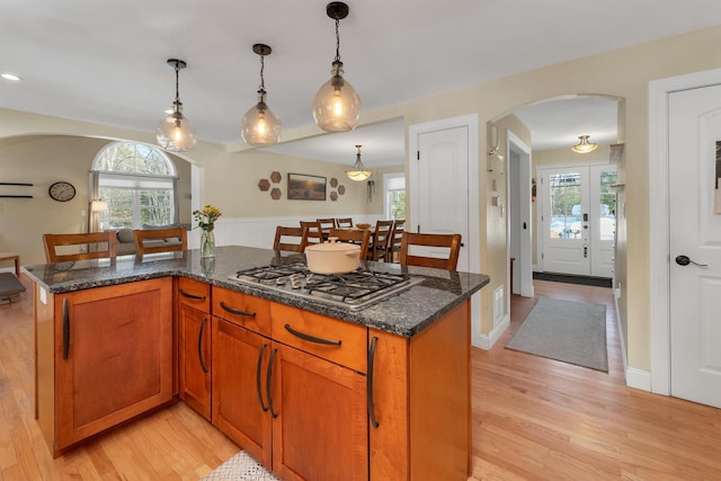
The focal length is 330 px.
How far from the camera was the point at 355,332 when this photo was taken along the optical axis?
1.10 metres

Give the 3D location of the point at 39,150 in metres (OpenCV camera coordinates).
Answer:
(-6.48, -1.82, 6.74)

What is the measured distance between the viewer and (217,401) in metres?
1.71

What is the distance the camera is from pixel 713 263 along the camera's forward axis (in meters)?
2.07

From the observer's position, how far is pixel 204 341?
1.74 m

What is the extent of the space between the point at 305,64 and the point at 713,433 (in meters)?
3.53

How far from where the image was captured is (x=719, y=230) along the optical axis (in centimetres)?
205

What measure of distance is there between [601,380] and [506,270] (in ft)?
4.59

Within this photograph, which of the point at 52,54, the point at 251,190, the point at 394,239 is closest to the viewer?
the point at 52,54

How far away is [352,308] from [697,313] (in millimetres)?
2411

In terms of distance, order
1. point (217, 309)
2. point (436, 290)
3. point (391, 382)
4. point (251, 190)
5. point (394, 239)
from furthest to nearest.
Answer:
point (251, 190)
point (394, 239)
point (217, 309)
point (436, 290)
point (391, 382)

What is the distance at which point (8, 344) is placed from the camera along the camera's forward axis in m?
3.01

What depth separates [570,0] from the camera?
6.08 ft

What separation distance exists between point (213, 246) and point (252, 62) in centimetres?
147

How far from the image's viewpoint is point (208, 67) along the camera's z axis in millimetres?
2682

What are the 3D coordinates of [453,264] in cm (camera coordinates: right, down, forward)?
(50, 13, 179)

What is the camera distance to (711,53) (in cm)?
207

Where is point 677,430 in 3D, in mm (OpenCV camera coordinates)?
(1777, 1067, 1867)

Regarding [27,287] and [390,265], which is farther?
[27,287]

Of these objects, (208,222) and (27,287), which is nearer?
(208,222)

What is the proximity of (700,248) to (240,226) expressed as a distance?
5.85 metres

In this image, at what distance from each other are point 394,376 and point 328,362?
27cm

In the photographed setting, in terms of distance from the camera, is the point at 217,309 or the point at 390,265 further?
the point at 390,265
